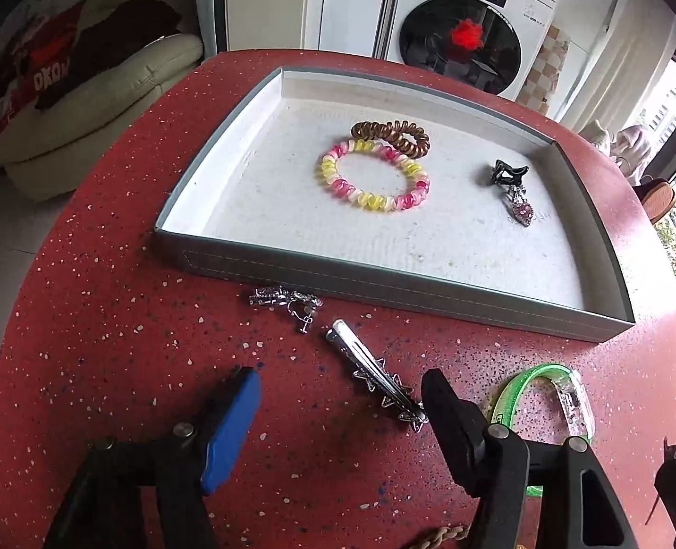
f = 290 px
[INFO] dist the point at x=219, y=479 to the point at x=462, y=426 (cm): 7.3
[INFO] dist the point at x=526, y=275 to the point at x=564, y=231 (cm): 8.6
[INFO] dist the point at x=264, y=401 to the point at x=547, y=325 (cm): 15.6
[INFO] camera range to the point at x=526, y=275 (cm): 16.2
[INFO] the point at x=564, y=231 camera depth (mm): 192
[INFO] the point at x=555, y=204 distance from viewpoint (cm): 20.9
